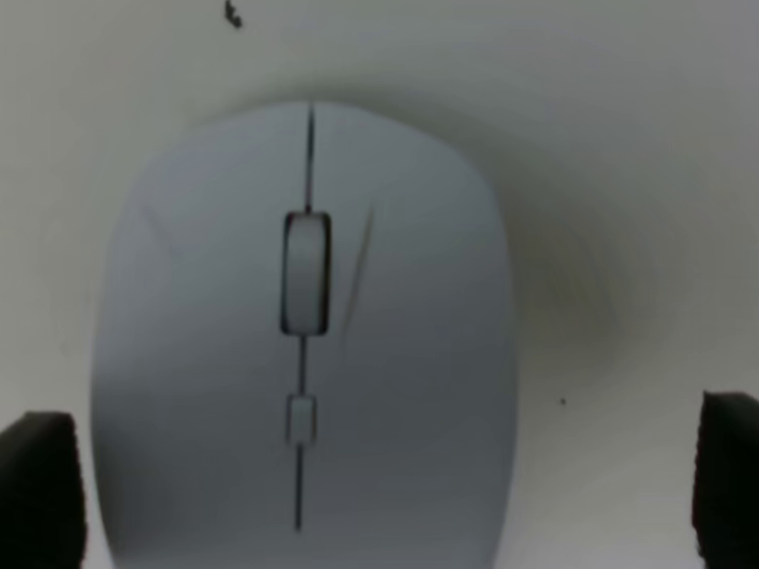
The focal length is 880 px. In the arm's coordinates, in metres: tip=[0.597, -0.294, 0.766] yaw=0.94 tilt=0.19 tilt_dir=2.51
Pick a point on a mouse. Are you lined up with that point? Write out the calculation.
Mouse: pixel (305, 365)
Where the gripper would land: (379, 439)
Error right in the image ≈ -0.011 m
Error up in the image ≈ 0.010 m
Image right, in the arm's axes = (cos(yaw), sin(yaw)) = (cos(0.94), sin(0.94)) = (0.590, 0.808)
Image up, in the arm's axes = (-sin(yaw), cos(yaw)) = (-0.808, 0.590)
Move = error right × image right + error up × image up = -0.011 × (0.590, 0.808) + 0.010 × (-0.808, 0.590) = (-0.015, -0.003) m
Goal = tip + move = (0.597, -0.294) + (-0.015, -0.003) = (0.582, -0.297) m
Distance to move = √((-0.015)² + (-0.003)²) = 0.015 m
Lined up (within 0.02 m)? 0.015 < 0.02, so yes
